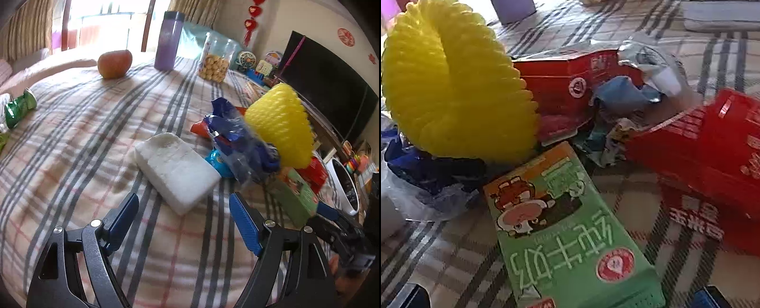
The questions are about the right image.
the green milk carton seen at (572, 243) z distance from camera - 12.5 centimetres.
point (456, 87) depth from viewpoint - 13.8 centimetres.
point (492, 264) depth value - 16.7 centimetres.
